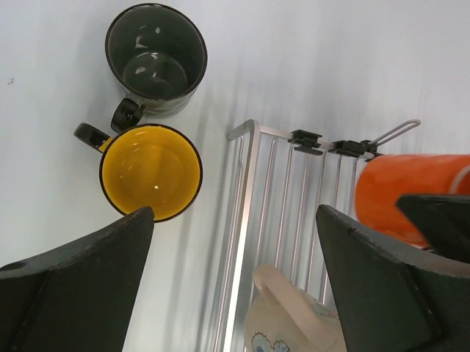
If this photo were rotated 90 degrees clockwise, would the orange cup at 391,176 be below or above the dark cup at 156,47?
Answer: below
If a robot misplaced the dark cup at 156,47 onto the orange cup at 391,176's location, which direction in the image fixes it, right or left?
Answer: left
